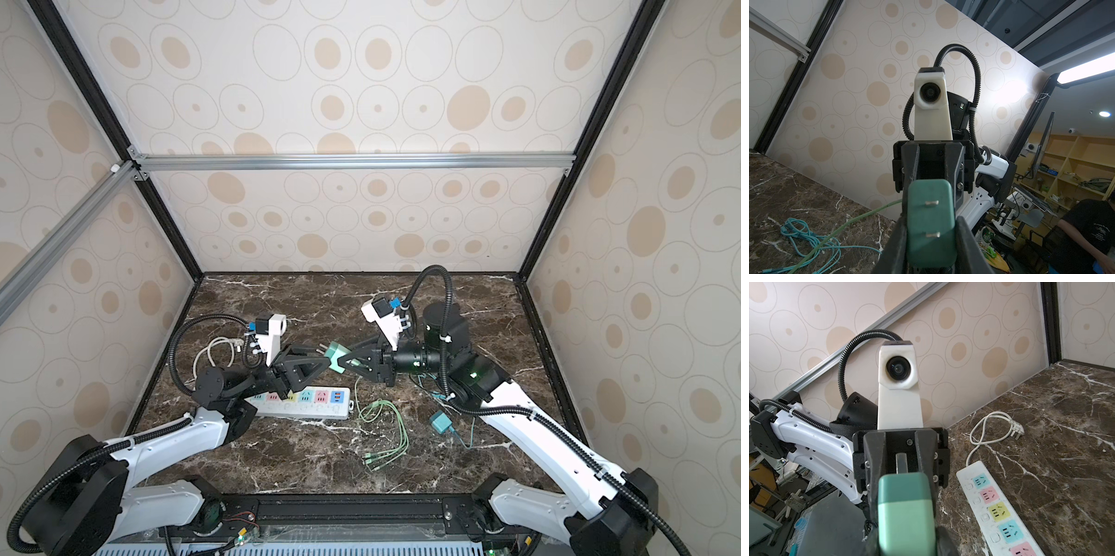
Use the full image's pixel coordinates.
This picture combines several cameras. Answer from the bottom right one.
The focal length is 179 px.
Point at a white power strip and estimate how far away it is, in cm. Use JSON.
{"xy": [1005, 526], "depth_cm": 35.5}
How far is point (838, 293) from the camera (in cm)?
51.6
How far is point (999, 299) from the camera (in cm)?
59.1
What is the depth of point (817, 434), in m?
0.309
